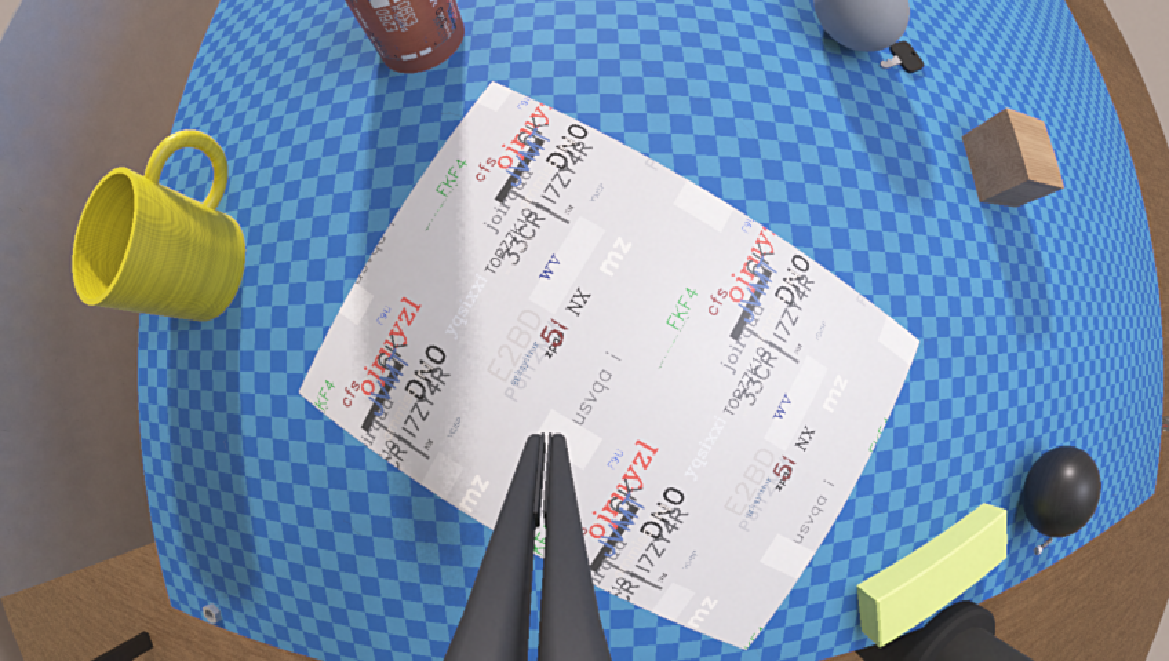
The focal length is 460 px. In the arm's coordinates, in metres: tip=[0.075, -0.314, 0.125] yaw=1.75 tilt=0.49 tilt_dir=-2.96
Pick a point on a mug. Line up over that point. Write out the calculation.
Mug: at (166, 243)
Where the gripper would land: (563, 406)
Error right in the image ≈ -0.197 m
Error up in the image ≈ 0.083 m
Image right, in the arm's axes = (cos(yaw), sin(yaw)) = (cos(1.75), sin(1.75)) = (-0.178, 0.984)
Image up, in the arm's axes = (-sin(yaw), cos(yaw)) = (-0.984, -0.178)
Move = error right × image right + error up × image up = -0.197 × (-0.178, 0.984) + 0.083 × (-0.984, -0.178) = (-0.047, -0.209) m
Target = tip + move = (0.075, -0.314) + (-0.047, -0.209) = (0.028, -0.523) m
Length of the move = √((-0.047)² + (-0.209)²) = 0.214 m
Lined up to begin with (within 0.02 m)? 0.214 ≥ 0.02, so no
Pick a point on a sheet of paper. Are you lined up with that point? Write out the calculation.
Sheet of paper: at (616, 354)
Where the gripper would land: (563, 406)
Error right in the image ≈ 0.027 m
Error up in the image ≈ 0.025 m
Image right, in the arm's axes = (cos(yaw), sin(yaw)) = (cos(1.75), sin(1.75)) = (-0.178, 0.984)
Image up, in the arm's axes = (-sin(yaw), cos(yaw)) = (-0.984, -0.178)
Move = error right × image right + error up × image up = 0.027 × (-0.178, 0.984) + 0.025 × (-0.984, -0.178) = (-0.029, 0.022) m
Target = tip + move = (0.075, -0.314) + (-0.029, 0.022) = (0.046, -0.292) m
Length of the move = √((-0.029)² + 0.022²) = 0.036 m
Lined up (within 0.02 m)? 0.036 ≥ 0.02, so no
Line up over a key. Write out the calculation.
Key: at (903, 58)
Where the gripper would land: (563, 406)
Error right in the image ≈ 0.252 m
Error up in the image ≈ 0.229 m
Image right, in the arm's axes = (cos(yaw), sin(yaw)) = (cos(1.75), sin(1.75)) = (-0.178, 0.984)
Image up, in the arm's axes = (-sin(yaw), cos(yaw)) = (-0.984, -0.178)
Move = error right × image right + error up × image up = 0.252 × (-0.178, 0.984) + 0.229 × (-0.984, -0.178) = (-0.270, 0.207) m
Target = tip + move = (0.075, -0.314) + (-0.270, 0.207) = (-0.195, -0.107) m
Length of the move = √((-0.270)² + 0.207²) = 0.340 m
Lined up to begin with (within 0.02 m)? 0.340 ≥ 0.02, so no
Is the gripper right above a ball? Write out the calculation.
Ball: at (863, 22)
Where the gripper would land: (563, 406)
Error right in the image ≈ 0.185 m
Error up in the image ≈ 0.214 m
Image right, in the arm's axes = (cos(yaw), sin(yaw)) = (cos(1.75), sin(1.75)) = (-0.178, 0.984)
Image up, in the arm's axes = (-sin(yaw), cos(yaw)) = (-0.984, -0.178)
Move = error right × image right + error up × image up = 0.185 × (-0.178, 0.984) + 0.214 × (-0.984, -0.178) = (-0.244, 0.144) m
Target = tip + move = (0.075, -0.314) + (-0.244, 0.144) = (-0.169, -0.170) m
Length of the move = √((-0.244)² + 0.144²) = 0.283 m
Lined up (within 0.02 m)? 0.283 ≥ 0.02, so no
